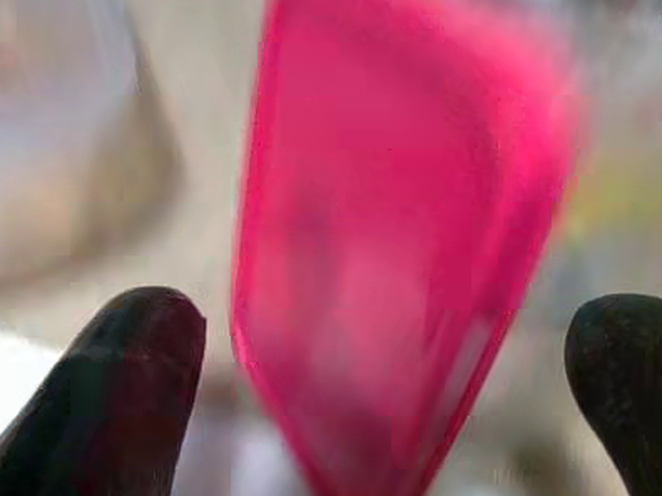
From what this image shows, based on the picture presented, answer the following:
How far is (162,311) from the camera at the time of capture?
0.088 meters

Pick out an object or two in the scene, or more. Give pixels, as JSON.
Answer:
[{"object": "pink container", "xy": [388, 232]}]

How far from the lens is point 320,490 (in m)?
0.132

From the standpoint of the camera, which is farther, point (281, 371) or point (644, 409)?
point (281, 371)

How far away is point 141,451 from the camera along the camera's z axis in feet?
0.227

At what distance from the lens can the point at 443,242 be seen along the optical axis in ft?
0.246

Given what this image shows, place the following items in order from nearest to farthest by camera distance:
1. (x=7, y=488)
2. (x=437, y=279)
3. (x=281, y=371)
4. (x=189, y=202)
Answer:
(x=7, y=488) < (x=437, y=279) < (x=281, y=371) < (x=189, y=202)

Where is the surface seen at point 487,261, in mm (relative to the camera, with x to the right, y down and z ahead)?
(17, 2, 71)

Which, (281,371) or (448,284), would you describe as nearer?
(448,284)

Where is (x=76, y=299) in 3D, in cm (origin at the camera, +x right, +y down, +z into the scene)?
(-6.0, 1.2, 15.7)

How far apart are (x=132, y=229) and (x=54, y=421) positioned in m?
0.116

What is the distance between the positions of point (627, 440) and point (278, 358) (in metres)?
0.059

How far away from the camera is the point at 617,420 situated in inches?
3.40

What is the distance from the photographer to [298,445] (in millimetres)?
128

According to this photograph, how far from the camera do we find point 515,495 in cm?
13.7

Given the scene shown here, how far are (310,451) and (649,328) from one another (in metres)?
0.068

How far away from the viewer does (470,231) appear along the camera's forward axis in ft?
0.235

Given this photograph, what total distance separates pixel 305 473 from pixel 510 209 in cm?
8.7
